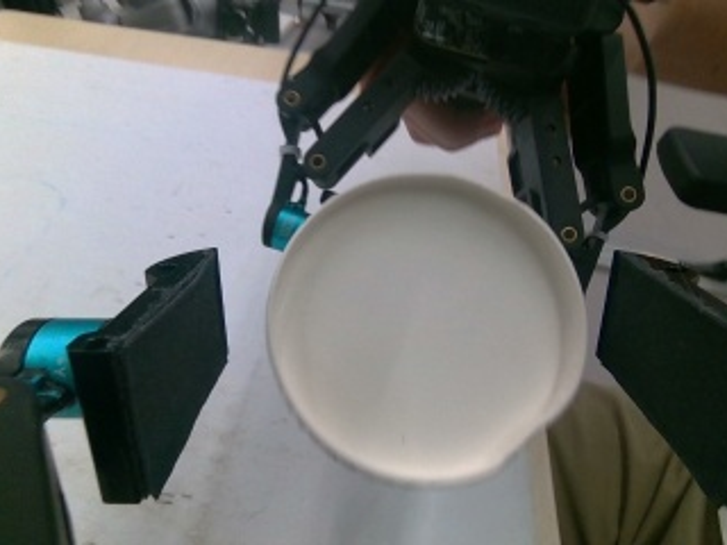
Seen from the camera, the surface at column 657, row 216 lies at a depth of 135.6cm.
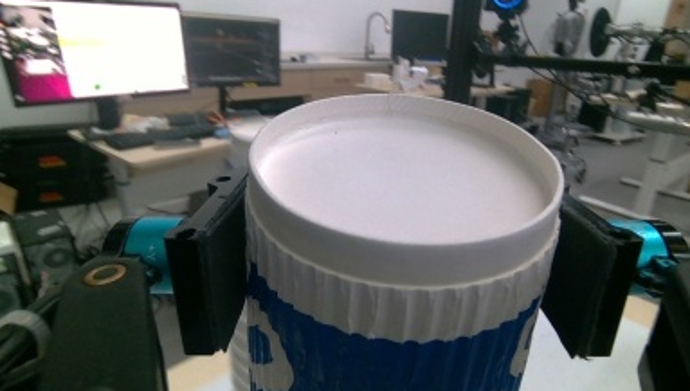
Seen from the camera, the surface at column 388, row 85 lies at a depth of 247.4cm.
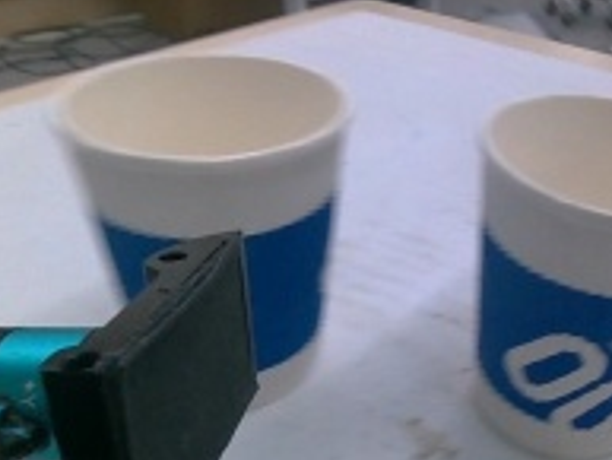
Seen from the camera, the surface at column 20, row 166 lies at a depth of 37.2cm.
